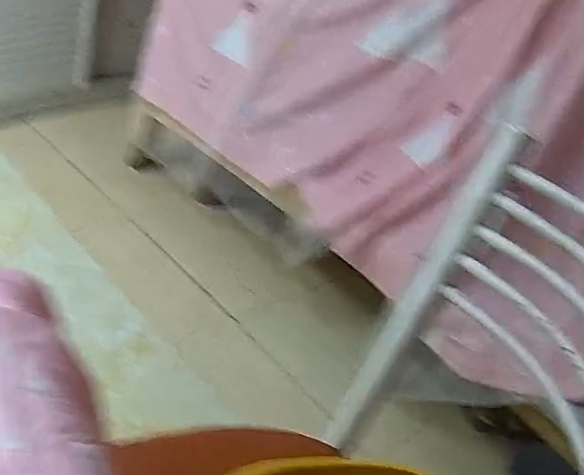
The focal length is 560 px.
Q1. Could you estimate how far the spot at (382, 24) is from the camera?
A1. around 122.5 cm

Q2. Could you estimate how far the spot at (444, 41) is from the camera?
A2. around 116.0 cm

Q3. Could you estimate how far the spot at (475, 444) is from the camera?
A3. around 128.8 cm

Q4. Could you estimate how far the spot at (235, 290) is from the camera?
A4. around 147.4 cm

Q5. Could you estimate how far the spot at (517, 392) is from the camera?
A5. around 108.5 cm

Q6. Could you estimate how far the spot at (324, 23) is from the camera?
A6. around 129.2 cm

